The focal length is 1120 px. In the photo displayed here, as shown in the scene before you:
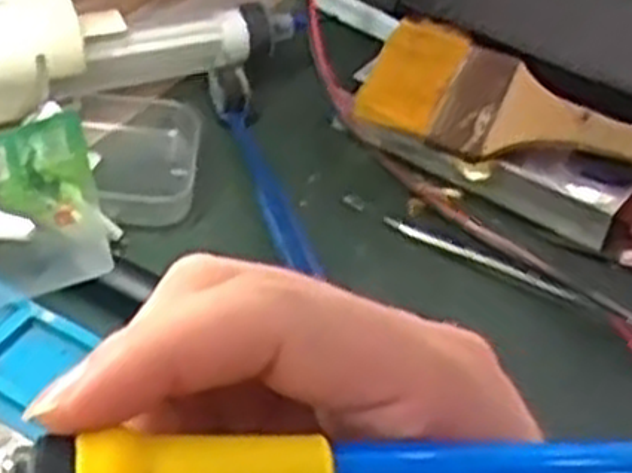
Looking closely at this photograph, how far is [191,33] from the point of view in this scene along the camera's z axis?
47.5 cm

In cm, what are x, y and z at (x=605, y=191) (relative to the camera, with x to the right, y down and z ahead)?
(10.8, -1.7, 43.1)

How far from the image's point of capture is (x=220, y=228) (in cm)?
43.1

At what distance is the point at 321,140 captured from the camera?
48.2 cm

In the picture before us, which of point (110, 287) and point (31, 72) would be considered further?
point (31, 72)

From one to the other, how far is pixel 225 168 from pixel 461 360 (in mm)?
246

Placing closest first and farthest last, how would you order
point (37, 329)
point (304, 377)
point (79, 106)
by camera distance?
point (304, 377) → point (37, 329) → point (79, 106)

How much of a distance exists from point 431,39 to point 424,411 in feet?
0.934

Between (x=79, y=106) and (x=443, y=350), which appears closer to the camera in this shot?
(x=443, y=350)

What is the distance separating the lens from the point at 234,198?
0.439 metres

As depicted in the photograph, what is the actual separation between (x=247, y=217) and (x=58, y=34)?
0.103 meters

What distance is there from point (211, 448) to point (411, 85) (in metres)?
0.278

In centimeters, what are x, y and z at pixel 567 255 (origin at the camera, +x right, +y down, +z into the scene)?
(9.4, 0.7, 43.4)

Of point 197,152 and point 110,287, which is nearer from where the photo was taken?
point 110,287

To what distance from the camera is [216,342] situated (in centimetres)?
19.6

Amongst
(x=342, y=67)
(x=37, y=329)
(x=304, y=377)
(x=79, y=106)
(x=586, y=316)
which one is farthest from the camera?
(x=342, y=67)

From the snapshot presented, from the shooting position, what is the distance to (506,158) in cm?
44.7

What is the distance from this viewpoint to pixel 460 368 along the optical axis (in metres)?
0.214

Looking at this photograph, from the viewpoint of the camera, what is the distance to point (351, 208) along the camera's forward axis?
17.65 inches

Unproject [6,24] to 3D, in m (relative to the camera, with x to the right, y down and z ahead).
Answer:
(-0.120, -0.082, 0.427)

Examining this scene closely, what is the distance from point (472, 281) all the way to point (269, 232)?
0.254 ft

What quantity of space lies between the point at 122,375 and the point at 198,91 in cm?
30.8

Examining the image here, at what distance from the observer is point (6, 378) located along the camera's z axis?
355 millimetres
